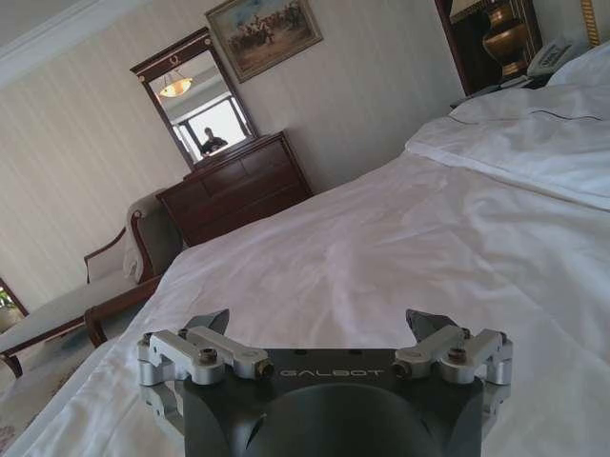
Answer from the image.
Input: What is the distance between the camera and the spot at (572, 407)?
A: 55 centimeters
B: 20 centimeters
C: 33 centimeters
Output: C
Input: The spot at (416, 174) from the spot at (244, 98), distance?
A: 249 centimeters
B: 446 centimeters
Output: A
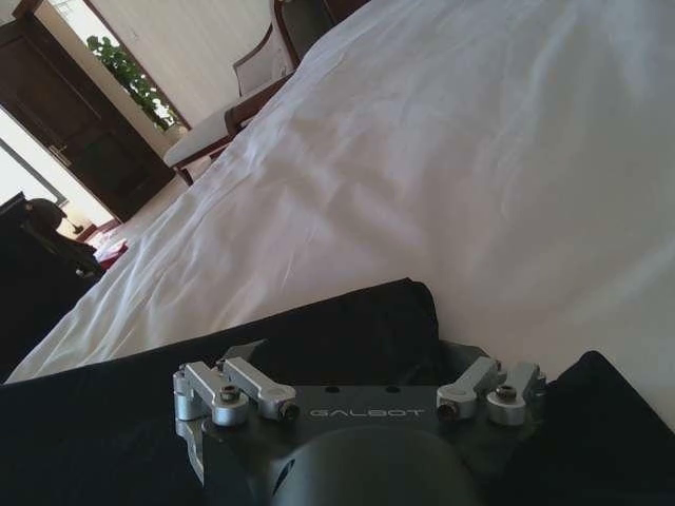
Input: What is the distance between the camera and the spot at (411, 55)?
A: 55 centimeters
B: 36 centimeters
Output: A
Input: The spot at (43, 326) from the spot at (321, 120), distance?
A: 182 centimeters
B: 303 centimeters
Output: B
